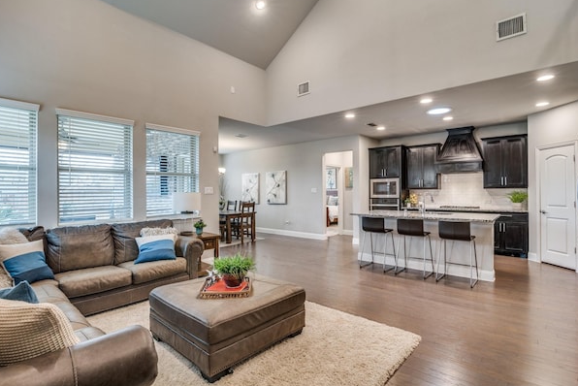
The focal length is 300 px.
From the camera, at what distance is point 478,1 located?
385 centimetres

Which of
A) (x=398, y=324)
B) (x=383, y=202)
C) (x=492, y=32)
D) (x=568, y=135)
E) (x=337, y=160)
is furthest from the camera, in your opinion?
(x=337, y=160)

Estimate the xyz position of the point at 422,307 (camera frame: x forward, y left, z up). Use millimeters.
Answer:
(3340, -1525, -1312)

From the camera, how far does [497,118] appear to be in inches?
231

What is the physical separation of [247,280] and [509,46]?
423 cm

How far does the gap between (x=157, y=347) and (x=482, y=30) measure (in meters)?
5.21

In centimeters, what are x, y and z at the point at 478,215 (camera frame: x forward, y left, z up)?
(452, -295, -35)

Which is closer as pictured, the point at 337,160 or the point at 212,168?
the point at 212,168

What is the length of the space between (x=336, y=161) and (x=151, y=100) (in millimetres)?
5997

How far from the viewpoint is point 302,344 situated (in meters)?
2.53

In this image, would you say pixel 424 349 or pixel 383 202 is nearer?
pixel 424 349

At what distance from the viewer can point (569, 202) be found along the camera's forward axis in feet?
15.7

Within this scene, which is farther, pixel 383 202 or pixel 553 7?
pixel 383 202

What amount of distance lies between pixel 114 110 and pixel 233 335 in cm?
397

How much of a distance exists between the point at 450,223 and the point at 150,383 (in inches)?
163

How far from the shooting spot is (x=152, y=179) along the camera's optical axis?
195 inches

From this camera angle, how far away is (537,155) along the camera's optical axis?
5.38m

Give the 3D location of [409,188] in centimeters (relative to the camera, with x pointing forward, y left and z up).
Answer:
(753, -311, 11)

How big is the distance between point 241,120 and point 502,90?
15.1 ft

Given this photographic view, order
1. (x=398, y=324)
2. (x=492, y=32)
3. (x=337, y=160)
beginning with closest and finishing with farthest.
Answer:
(x=398, y=324) → (x=492, y=32) → (x=337, y=160)

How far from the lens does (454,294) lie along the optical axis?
375cm

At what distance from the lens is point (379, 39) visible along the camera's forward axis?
4774 millimetres

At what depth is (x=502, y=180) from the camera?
6083mm
